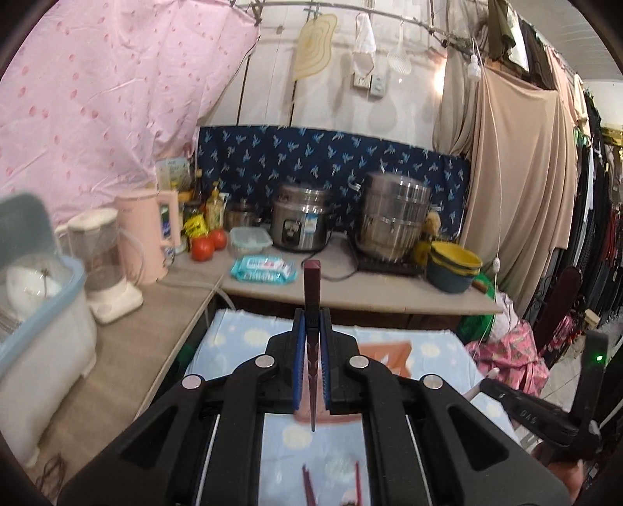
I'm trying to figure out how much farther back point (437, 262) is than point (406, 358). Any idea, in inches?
17.9
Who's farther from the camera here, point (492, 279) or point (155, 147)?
point (492, 279)
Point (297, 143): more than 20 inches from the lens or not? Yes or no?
yes
